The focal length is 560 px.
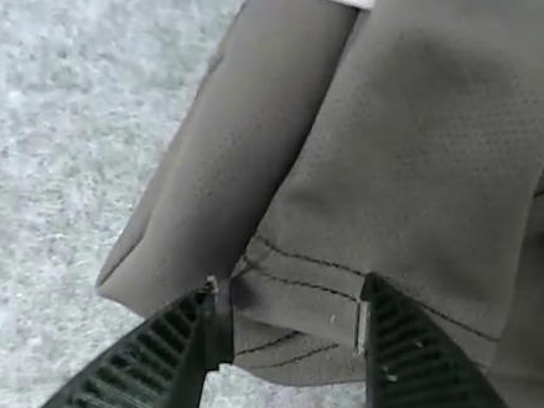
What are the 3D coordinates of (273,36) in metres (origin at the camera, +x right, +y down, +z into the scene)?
(0.000, -0.032, 0.107)

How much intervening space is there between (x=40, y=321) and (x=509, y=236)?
0.380 feet

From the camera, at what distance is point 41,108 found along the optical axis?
128mm

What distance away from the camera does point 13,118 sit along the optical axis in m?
0.129

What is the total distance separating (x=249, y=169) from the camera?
0.371ft

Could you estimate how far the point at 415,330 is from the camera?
105mm

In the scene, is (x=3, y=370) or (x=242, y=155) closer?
(x=242, y=155)

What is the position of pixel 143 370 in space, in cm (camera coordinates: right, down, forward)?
(-2.2, 2.8, 9.6)

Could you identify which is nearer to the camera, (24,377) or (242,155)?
(242,155)

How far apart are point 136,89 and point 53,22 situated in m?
0.022

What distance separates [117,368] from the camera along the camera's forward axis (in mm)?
96

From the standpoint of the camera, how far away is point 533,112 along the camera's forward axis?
10.2cm

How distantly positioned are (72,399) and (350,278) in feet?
0.192

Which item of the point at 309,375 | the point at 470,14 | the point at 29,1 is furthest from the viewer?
the point at 309,375

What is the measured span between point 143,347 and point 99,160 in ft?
0.169

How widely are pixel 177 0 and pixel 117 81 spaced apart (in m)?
0.022

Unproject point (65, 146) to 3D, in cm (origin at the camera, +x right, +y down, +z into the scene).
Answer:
(-4.9, -1.3, 13.2)

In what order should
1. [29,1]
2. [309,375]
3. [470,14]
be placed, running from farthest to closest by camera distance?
[309,375]
[29,1]
[470,14]

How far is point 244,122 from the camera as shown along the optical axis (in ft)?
0.360

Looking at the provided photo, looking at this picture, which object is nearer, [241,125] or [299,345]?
[241,125]

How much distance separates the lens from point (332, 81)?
0.351ft

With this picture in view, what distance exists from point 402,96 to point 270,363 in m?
0.072

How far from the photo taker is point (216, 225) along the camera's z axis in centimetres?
11.7
